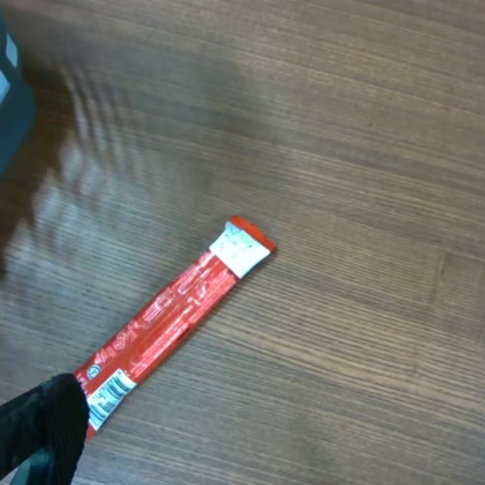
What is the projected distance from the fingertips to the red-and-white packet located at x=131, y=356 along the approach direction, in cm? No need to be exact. 12 cm.
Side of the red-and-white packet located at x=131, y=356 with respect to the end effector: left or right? Left.
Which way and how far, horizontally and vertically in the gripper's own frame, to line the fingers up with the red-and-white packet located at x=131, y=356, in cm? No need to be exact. Left: 10 cm and down: 9 cm.
